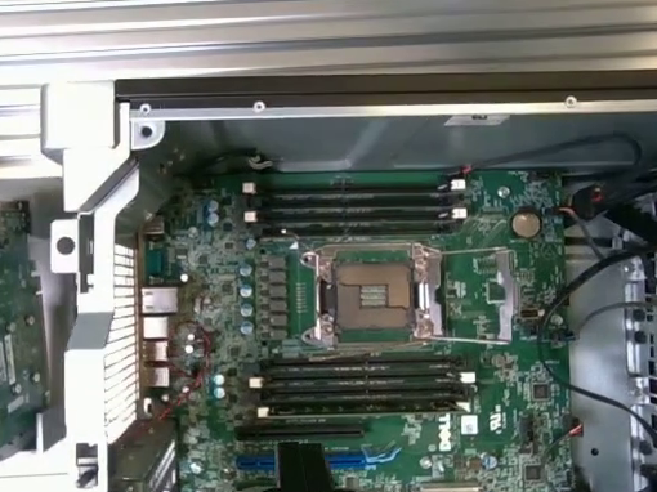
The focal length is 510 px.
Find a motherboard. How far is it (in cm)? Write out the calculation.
Location: (356, 314)
Opposite edges: (147, 358), (536, 358)
Span in pixels = 536 - 147 = 389 px
Real span ~ 27.9 cm
Distance = focal length * real span / span in pixels = 510 * 27.9 / 389 = 36.6 cm
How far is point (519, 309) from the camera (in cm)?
36.7
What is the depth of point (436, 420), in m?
0.365
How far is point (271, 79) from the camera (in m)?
0.221
